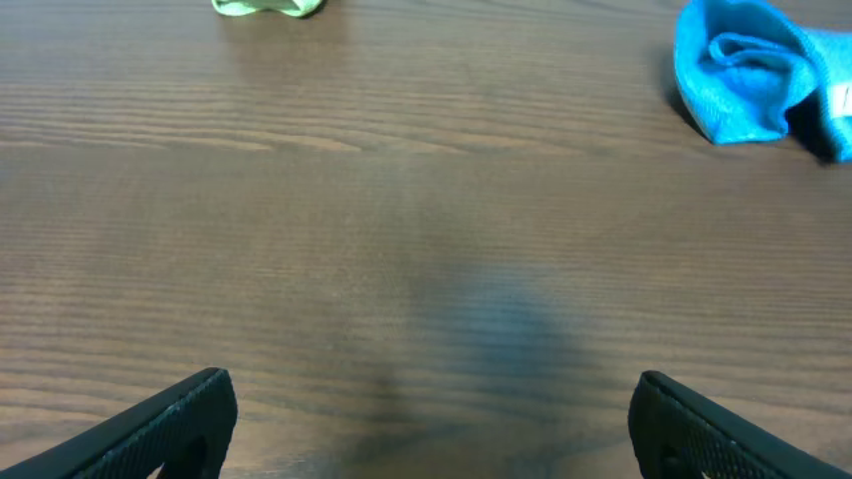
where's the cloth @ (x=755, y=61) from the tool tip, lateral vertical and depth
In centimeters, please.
right by 23.8, up by 5.2, forward by 26.8
